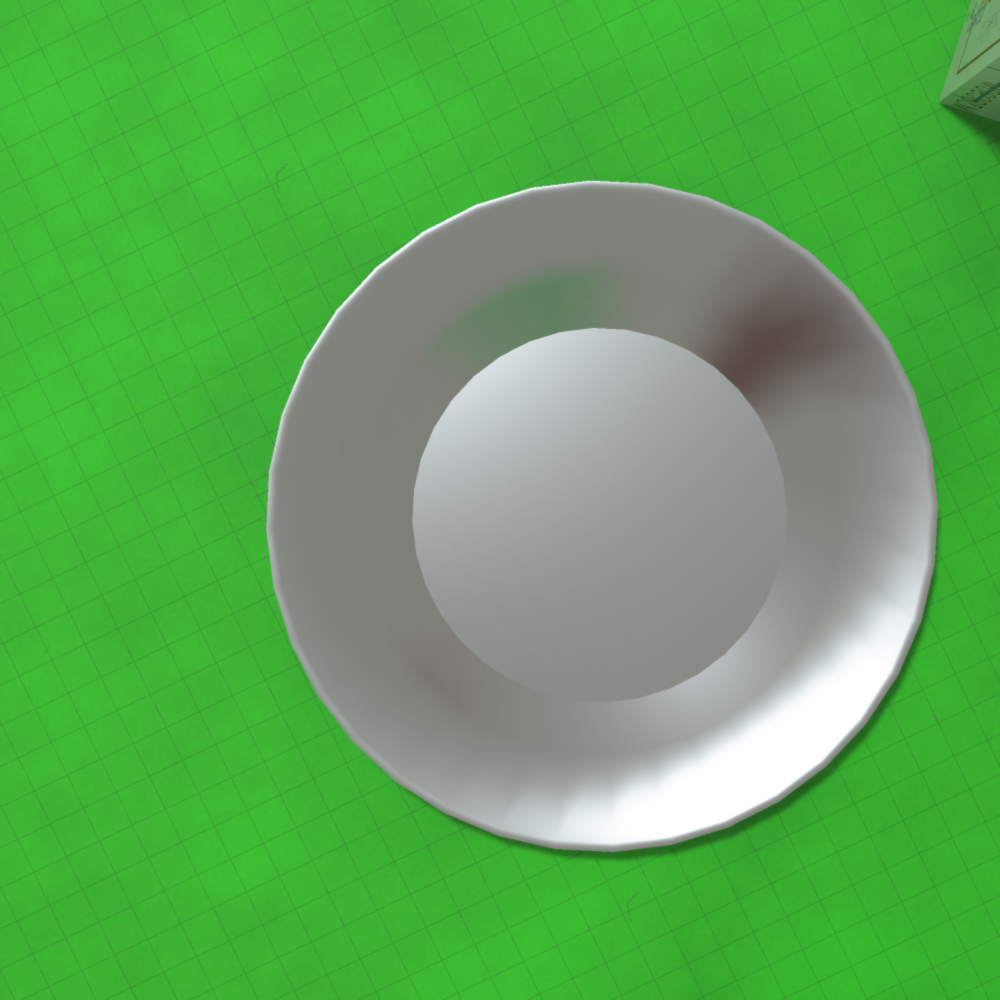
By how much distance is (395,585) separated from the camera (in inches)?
29.19

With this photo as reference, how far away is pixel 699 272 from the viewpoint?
2.403ft

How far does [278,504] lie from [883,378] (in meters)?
0.195

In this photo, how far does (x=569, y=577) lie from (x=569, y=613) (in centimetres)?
1.2

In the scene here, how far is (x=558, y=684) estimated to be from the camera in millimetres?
746

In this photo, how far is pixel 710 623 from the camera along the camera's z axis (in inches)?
29.34

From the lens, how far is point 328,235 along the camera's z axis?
74.6cm

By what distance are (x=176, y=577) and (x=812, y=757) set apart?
0.698 ft

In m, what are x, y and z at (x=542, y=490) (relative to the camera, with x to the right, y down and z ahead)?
(0.014, -0.003, 0.744)

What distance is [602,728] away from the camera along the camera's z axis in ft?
2.438

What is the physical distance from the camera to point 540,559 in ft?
2.443

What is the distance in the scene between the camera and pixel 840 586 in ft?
2.418

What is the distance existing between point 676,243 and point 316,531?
146mm

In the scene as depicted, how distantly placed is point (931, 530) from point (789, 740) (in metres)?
0.080

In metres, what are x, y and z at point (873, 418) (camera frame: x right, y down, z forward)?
(0.118, -0.026, 0.730)

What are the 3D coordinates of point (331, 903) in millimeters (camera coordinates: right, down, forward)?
(-55, 132, 752)

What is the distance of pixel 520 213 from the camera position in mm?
725

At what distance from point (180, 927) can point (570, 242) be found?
0.840ft
